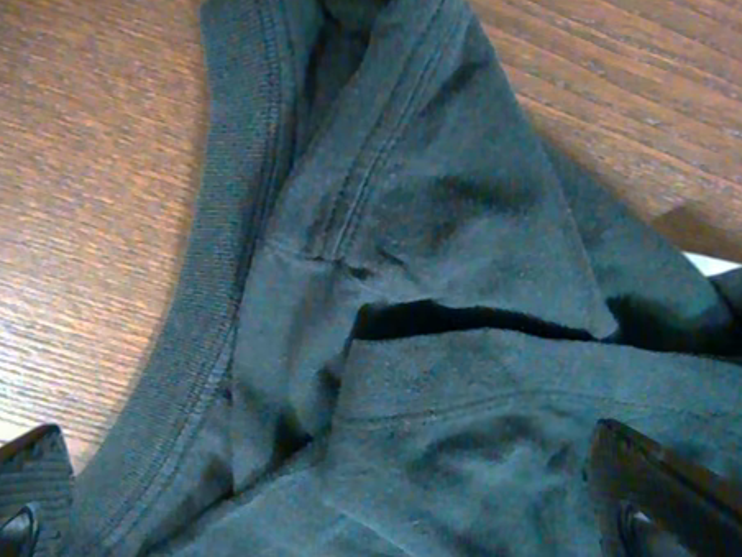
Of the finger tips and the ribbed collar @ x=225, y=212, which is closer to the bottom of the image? The finger tips are nearer the bottom of the image than the ribbed collar @ x=225, y=212.
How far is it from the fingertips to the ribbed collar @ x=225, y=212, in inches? About 3.2 in from the ribbed collar @ x=225, y=212.
